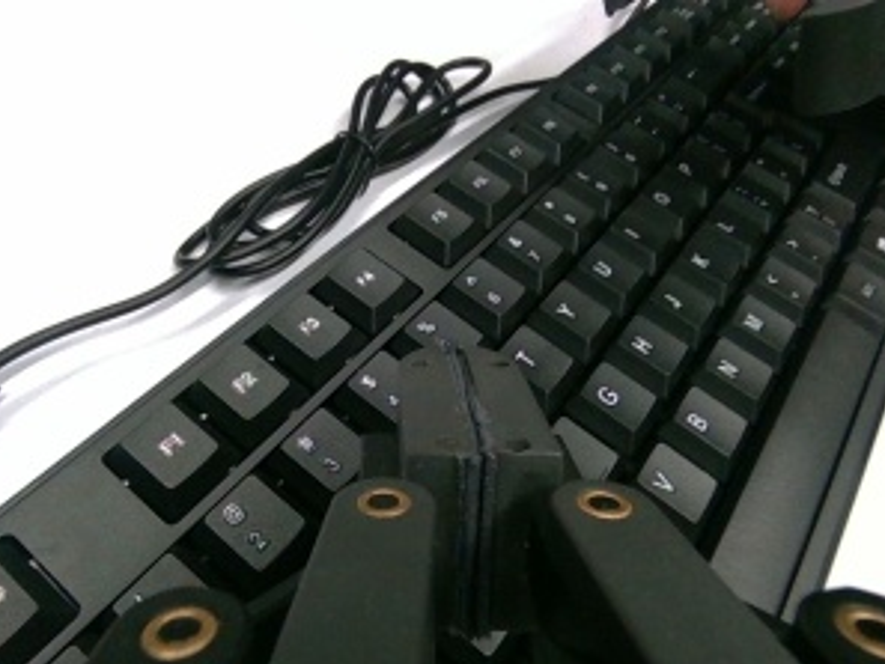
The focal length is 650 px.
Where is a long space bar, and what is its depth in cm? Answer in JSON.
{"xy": [761, 543], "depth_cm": 12.9}
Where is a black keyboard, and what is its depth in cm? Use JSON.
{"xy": [671, 239], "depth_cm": 17.6}
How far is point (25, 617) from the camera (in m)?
0.100
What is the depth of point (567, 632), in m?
0.064
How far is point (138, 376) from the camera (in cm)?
15.1
